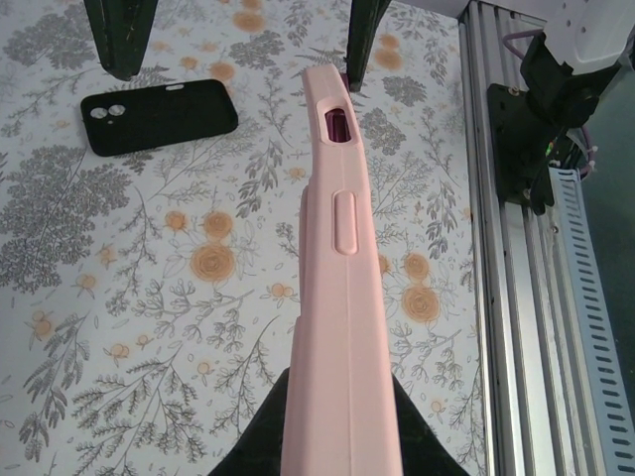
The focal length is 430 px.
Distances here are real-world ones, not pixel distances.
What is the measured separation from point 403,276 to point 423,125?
219mm

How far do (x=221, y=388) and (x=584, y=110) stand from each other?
449mm

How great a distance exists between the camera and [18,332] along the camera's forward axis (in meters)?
0.340

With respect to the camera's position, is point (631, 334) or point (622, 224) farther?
point (622, 224)

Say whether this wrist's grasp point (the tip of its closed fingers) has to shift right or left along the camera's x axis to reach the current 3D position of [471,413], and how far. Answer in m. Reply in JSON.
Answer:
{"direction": "right", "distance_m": 0.134}

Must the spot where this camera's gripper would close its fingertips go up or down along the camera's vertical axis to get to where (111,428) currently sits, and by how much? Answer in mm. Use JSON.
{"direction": "down", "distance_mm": 108}

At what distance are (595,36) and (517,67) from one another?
278 millimetres

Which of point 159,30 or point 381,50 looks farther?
point 381,50

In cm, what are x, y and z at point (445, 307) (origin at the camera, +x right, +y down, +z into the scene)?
(12.8, 7.0, 42.5)

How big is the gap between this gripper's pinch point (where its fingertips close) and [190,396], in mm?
283

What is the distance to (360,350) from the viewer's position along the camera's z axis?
6.1cm

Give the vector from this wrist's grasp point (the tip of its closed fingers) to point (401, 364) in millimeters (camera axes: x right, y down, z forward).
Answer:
(72, 81, 293)

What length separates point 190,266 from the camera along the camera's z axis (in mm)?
394

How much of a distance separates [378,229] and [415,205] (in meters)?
0.059

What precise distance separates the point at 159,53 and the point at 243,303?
1.084 ft

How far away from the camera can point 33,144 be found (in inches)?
16.63

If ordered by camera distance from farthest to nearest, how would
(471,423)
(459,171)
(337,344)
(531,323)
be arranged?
(459,171), (531,323), (471,423), (337,344)

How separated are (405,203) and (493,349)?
176mm

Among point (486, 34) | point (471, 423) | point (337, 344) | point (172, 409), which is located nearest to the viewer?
point (337, 344)

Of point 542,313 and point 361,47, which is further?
point 542,313

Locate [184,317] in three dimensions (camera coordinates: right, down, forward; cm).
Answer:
(-11.4, 6.8, 37.0)

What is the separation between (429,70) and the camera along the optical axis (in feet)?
1.970

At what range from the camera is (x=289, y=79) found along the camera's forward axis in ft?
1.757

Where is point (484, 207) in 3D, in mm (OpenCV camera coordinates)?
(196, -35, 498)

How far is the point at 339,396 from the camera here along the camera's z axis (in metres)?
0.056

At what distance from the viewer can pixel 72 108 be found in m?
0.452

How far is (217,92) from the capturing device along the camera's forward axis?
0.495 m
